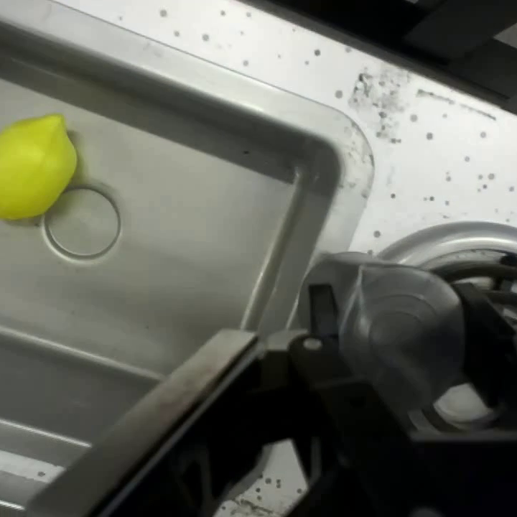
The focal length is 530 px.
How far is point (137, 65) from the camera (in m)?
0.222
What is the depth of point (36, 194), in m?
0.259
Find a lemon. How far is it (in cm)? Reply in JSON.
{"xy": [30, 153], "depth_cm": 24.6}
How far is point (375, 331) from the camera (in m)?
0.148
